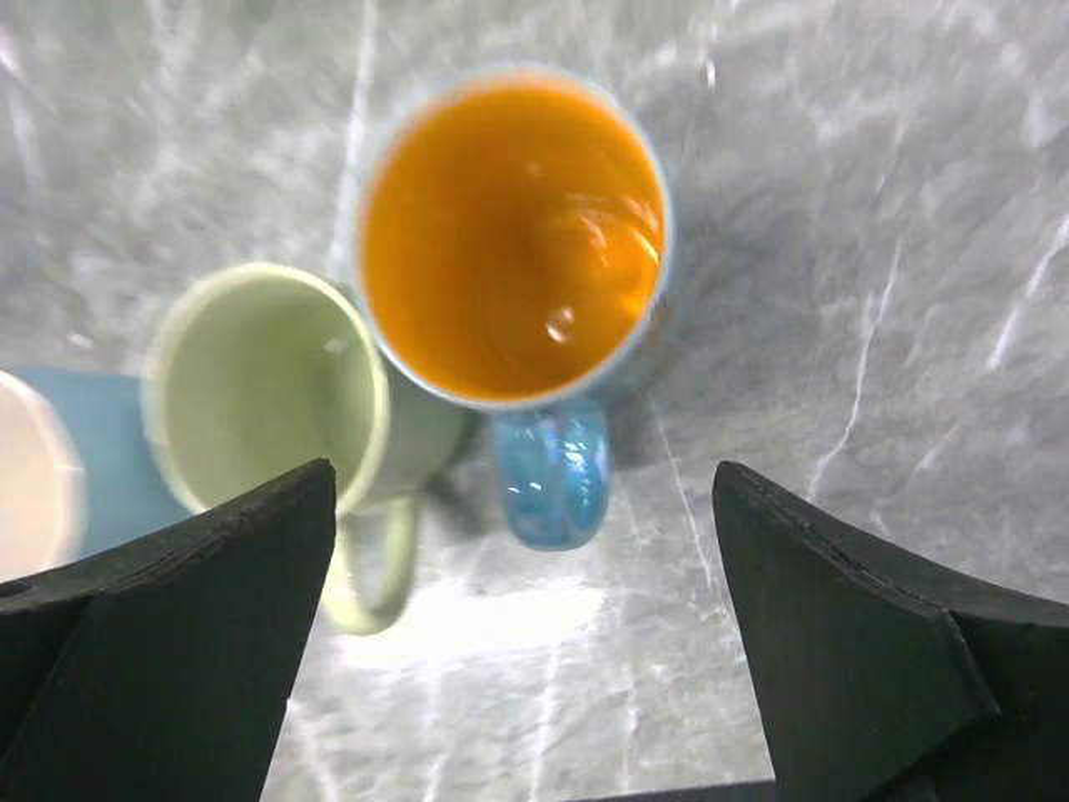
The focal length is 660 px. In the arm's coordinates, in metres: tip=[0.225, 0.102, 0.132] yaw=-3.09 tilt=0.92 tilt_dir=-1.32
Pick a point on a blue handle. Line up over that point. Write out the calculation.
Blue handle: at (555, 463)
Where the gripper would land: (552, 468)
Error right in the image: about 0.001 m
Error up in the image: about 0.001 m
Image right, in the arm's axes = (cos(yaw), sin(yaw)) = (cos(-3.09), sin(-3.09)) = (-0.999, -0.052)
Image up, in the arm's axes = (-sin(yaw), cos(yaw)) = (0.052, -0.999)
Move = error right * image right + error up * image up = 0.001 * (-0.999, -0.052) + 0.001 * (0.052, -0.999) = (-0.001, -0.001) m
New position = tip + move = (0.225, 0.102) + (-0.001, -0.001) = (0.224, 0.101) m
Distance to move = sqrt((-0.001)^2 + (-0.001)^2) = 0.001 m
Lined up already (within 0.02 m)? 0.001 < 0.02, so yes
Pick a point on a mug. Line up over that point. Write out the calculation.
Mug: at (269, 380)
Where the gripper would land: (552, 468)
Error right in the image: about -0.133 m
Error up in the image: about 0.027 m
Image right, in the arm's axes = (cos(yaw), sin(yaw)) = (cos(-3.09), sin(-3.09)) = (-0.999, -0.052)
Image up, in the arm's axes = (-sin(yaw), cos(yaw)) = (0.052, -0.999)
Move = error right * image right + error up * image up = -0.133 * (-0.999, -0.052) + 0.027 * (0.052, -0.999) = (0.134, -0.020) m
New position = tip + move = (0.225, 0.102) + (0.134, -0.020) = (0.359, 0.082) m
Distance to move = sqrt(0.134^2 + (-0.020)^2) = 0.135 m
Lined up already (within 0.02 m)? 0.135 >= 0.02, so no
